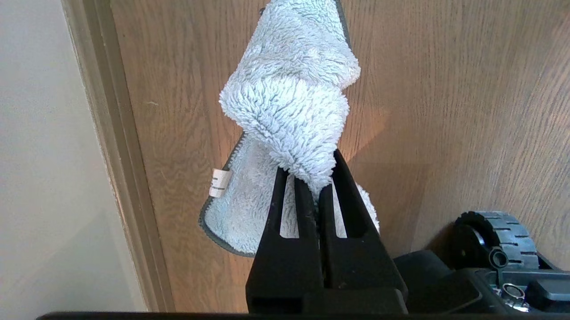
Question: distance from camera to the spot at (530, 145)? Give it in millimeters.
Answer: 485 mm.

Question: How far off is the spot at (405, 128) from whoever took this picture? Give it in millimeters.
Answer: 479 mm.

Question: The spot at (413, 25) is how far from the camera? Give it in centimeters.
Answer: 41.4 cm.

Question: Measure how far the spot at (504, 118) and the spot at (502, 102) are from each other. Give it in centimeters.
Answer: 2.8 cm.

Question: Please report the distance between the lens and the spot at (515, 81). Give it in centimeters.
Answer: 44.2 cm.

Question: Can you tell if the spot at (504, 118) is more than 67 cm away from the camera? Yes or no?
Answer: No.

